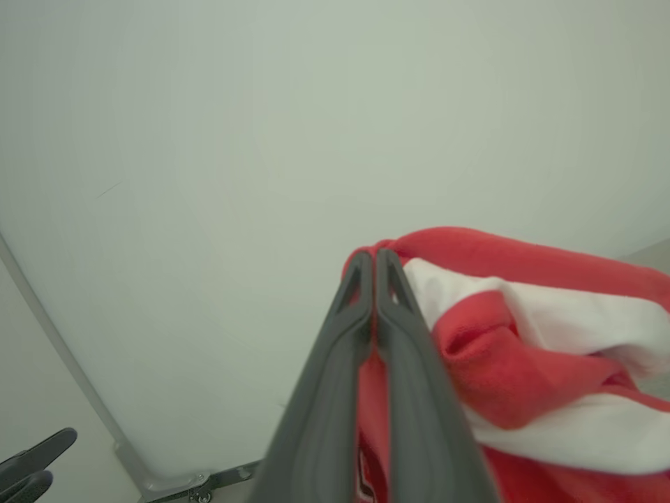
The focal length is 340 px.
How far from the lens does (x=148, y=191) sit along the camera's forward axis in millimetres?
764

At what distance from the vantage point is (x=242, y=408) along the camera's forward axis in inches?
35.37

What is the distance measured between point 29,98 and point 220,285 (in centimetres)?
52.1

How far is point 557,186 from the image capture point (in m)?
0.678

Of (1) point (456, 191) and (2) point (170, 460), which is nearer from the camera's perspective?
(1) point (456, 191)

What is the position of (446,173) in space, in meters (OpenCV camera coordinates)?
(0.232, -0.162, 0.711)

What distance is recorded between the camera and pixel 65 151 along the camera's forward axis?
79.1 cm

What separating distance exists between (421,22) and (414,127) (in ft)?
0.611

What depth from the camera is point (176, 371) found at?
907 mm

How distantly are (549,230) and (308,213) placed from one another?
0.517 m

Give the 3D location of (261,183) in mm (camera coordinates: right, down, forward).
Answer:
(-157, -148, 771)

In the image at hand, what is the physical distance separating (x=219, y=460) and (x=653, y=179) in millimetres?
1250

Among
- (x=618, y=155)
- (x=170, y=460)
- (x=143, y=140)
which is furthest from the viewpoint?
(x=170, y=460)

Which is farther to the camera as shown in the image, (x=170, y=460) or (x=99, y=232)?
(x=170, y=460)

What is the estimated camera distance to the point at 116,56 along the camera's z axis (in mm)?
731

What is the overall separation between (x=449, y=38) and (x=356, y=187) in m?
0.328

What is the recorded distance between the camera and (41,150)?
759mm

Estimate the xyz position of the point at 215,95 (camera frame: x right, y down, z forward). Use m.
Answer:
(-0.246, -0.323, 0.750)

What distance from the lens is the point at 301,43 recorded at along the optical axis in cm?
71.0

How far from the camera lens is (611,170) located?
655mm

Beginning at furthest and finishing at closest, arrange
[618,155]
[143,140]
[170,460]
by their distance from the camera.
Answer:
[170,460] > [143,140] > [618,155]

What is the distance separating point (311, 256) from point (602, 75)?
676mm
